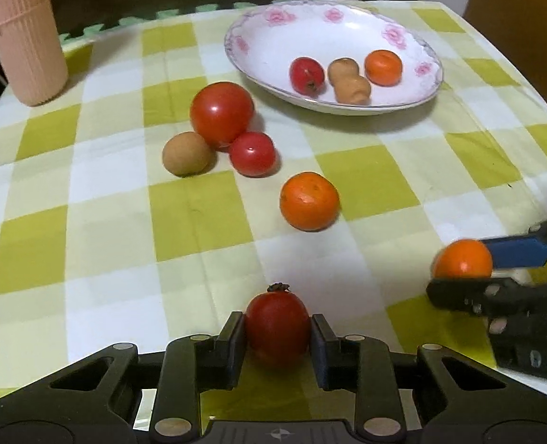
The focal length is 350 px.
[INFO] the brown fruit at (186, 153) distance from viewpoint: 0.207 metres
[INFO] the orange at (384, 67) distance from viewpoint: 0.263 metres
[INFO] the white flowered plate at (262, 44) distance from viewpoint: 0.293 metres
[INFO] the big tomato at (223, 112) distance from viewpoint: 0.210 metres
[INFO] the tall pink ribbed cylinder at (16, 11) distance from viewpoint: 0.182 metres
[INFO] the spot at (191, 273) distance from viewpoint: 0.185 metres
